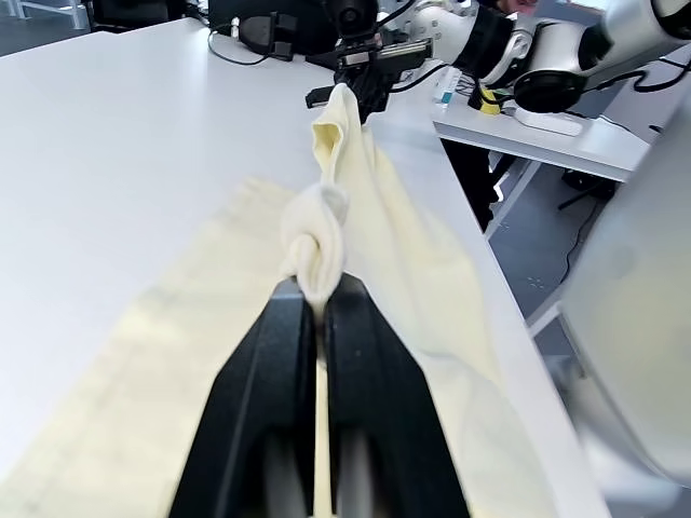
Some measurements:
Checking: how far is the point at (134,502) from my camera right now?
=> 5.7 in
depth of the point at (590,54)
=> 14.2 in
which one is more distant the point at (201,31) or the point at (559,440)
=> the point at (201,31)
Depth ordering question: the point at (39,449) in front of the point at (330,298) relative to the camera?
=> nope
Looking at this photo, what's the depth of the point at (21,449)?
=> 5.8 in
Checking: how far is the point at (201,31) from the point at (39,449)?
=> 39.8 in
